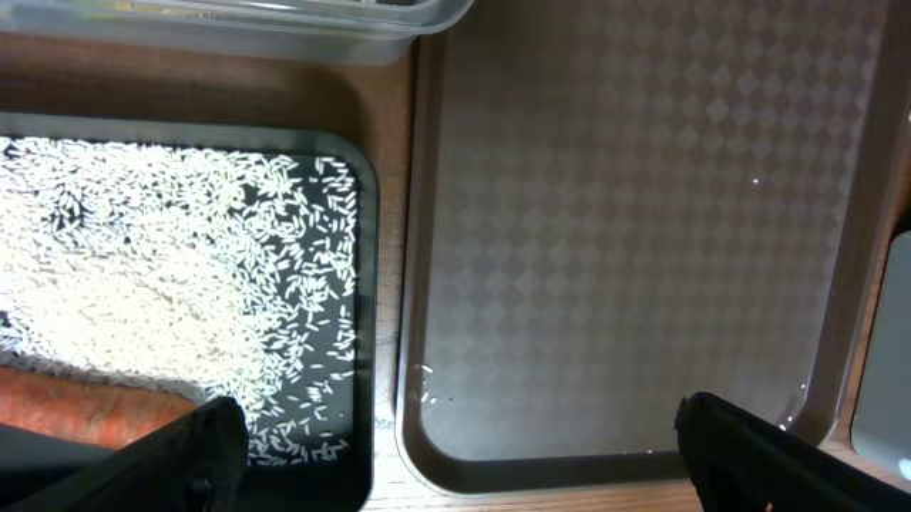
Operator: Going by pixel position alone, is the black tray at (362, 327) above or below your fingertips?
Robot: above
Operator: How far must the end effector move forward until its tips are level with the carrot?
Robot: 86 mm
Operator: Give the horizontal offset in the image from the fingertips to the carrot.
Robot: 169 mm to the left
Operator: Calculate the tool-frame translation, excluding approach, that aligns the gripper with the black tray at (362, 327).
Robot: 51 mm to the left, 70 mm down
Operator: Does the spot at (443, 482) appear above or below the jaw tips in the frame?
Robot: below
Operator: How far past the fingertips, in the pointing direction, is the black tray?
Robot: 133 mm
